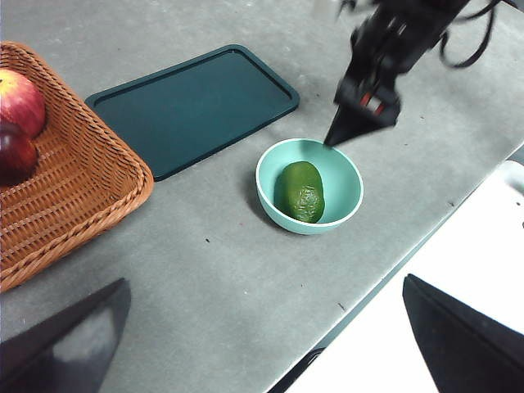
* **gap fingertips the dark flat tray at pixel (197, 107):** 437 mm
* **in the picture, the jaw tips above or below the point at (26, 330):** above
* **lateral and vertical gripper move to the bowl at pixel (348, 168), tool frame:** 94 mm to the right and 51 mm down
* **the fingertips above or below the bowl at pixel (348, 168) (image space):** below
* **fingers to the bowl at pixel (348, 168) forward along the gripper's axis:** 318 mm
